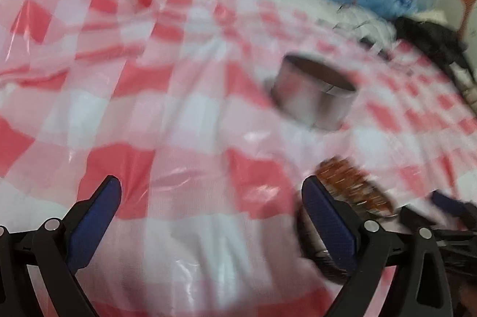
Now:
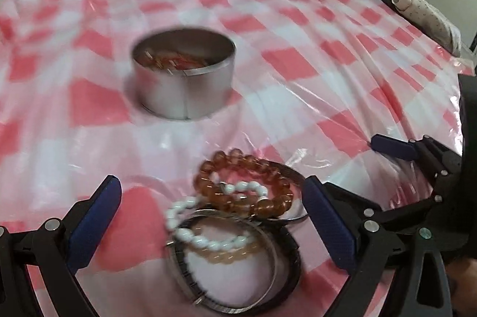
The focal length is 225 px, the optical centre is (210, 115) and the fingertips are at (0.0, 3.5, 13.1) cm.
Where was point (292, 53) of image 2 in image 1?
[386, 111]
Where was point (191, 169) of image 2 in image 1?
[313, 164]
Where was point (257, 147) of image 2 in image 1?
[359, 166]
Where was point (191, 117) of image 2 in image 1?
[317, 126]
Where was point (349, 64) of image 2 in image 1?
[424, 133]
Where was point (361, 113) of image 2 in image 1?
[427, 171]
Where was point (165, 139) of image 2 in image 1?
[297, 134]
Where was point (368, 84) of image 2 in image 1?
[435, 152]
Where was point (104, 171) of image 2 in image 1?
[252, 139]
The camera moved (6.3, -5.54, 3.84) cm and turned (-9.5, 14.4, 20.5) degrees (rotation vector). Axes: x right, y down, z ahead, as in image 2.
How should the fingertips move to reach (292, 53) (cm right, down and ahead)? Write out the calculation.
Match in image 1: (386, 111)
Lens distortion: too large to triangulate
Depth by eye ≈ 27.3 cm
Right of the camera ≈ 10.8 cm
Down from the camera ≈ -8.0 cm
Offset = (right, down, depth) − fingertips = (10.8, -8.0, 27.3) − (0.0, 3.5, 13.1) = (10.8, -11.5, 14.2) cm
Would the fingertips close on that exact spot? no
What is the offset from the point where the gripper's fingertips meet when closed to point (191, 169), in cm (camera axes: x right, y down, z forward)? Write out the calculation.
Match in image 1: (313, 164)
Lens distortion: large, but it has little effect on this depth
With the camera's turn undone = (313, 164) rotated by (9.5, -14.4, -20.5) degrees = (254, 98)
Parallax in y = 98 − 169 = -71 px
Pixels from centre = 98 − 115 = -17 px
Depth = (focal length × move down − pixels from centre × move ahead) / parallax = (225 × (-5.54) − (-17) × 3.84) / (-71) = (-1246.5 − (-65.28)) / (-71) = -1181.22 / (-71) = 16.6 cm
Right of the camera = (x − centre x) × depth / focal length = (191 − 210) × 16.6 / 225 = -1.4 cm
Down from the camera = (y − centre y) × depth / focal length = (169 − 115) × 16.6 / 225 = 4.0 cm
Offset = (right, down, depth) − fingertips = (-1.4, 4.0, 16.6) − (0.0, 3.5, 13.1) = (-1.4, 0.5, 3.5) cm
Would the fingertips close on that exact spot? no
